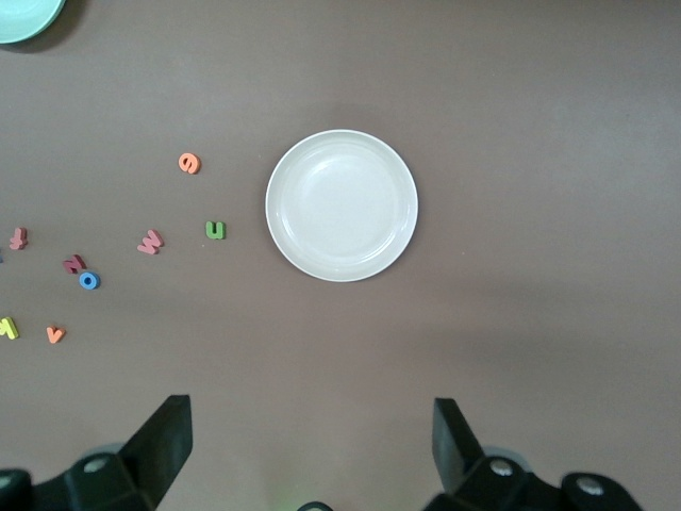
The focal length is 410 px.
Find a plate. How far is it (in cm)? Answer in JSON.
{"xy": [342, 199], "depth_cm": 55.5}
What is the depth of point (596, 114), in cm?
52.4
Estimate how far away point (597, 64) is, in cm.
51.3
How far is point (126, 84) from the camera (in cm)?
54.2
